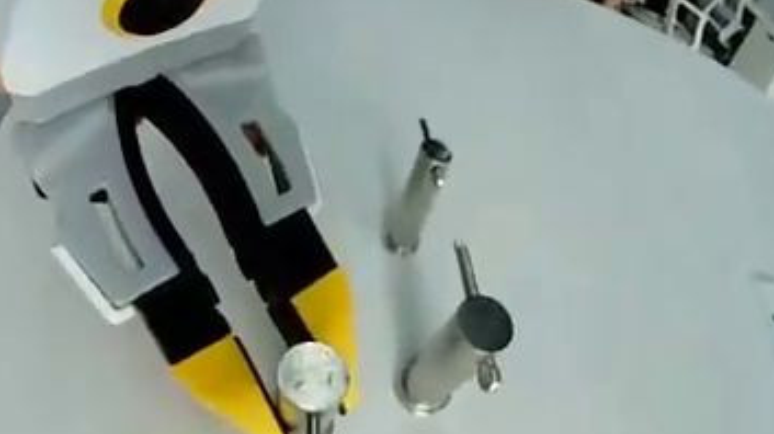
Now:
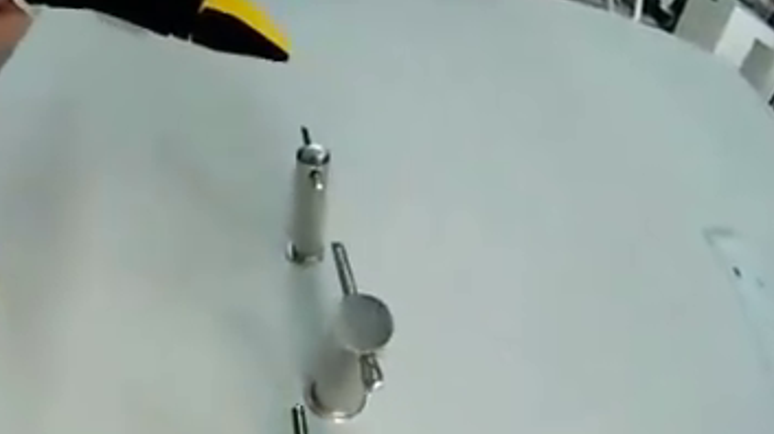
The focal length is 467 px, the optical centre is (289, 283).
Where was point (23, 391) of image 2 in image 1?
[95, 351]
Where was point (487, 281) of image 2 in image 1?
[564, 295]
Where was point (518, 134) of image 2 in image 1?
[596, 154]
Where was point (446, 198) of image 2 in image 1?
[530, 207]
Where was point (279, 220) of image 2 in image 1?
[374, 206]
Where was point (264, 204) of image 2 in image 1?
[359, 188]
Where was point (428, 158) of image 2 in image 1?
[515, 166]
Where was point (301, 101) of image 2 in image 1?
[395, 89]
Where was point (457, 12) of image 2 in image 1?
[540, 21]
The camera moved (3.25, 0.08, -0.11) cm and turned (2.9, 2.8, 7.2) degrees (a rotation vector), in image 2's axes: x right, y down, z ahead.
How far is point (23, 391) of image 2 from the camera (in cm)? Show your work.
Same point in image 1: (95, 351)
Lens distortion: too large to triangulate
Depth ≈ 18.0 cm
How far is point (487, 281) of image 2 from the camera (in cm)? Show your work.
Same point in image 1: (564, 295)
Lens distortion: too large to triangulate
Depth ≈ 21.8 cm
